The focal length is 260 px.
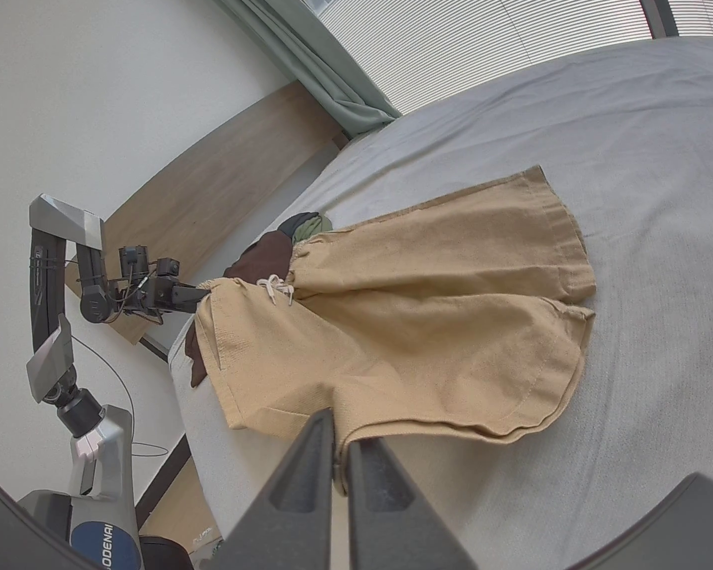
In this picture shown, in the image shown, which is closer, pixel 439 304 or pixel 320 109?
pixel 439 304

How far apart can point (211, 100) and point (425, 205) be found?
118.0 centimetres

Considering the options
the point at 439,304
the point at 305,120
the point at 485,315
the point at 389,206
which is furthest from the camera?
the point at 305,120

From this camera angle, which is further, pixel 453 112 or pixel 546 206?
pixel 453 112

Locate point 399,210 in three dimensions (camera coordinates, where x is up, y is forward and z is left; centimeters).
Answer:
(14.0, 47.5, -8.1)

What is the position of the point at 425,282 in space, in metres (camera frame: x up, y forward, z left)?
(0.002, 0.247, -0.066)

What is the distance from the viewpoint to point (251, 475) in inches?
9.86

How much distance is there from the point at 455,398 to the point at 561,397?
0.068 metres

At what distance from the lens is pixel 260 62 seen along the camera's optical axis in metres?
1.049

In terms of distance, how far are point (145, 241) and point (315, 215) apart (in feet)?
2.224

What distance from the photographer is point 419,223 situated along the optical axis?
0.355 m

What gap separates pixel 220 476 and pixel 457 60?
1.499m

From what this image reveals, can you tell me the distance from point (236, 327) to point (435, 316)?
0.237 m

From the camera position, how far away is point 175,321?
890 mm

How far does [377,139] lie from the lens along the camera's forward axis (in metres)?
1.024

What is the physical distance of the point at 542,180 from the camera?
10.97 inches

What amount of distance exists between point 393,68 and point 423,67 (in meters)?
0.144

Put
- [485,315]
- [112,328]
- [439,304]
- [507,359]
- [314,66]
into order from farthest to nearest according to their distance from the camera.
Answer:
1. [314,66]
2. [112,328]
3. [439,304]
4. [485,315]
5. [507,359]

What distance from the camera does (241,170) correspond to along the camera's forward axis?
39.74 inches

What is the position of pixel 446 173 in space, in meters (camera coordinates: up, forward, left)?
(0.212, 0.460, -0.176)

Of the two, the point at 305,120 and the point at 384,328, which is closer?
the point at 384,328

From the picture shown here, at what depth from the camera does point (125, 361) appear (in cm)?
76.8

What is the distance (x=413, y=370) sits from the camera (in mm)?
213
